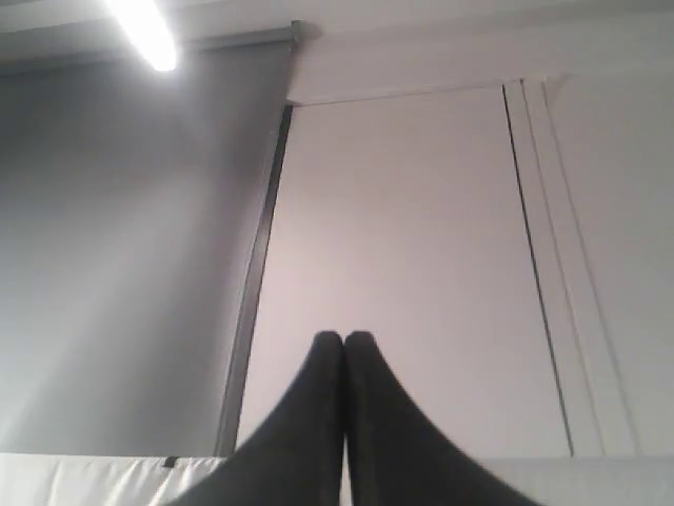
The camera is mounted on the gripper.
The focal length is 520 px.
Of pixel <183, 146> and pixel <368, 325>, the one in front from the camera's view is pixel <368, 325>.
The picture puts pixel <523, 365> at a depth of one hundred thirteen centimetres.
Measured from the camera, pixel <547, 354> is one hundred thirteen centimetres away.
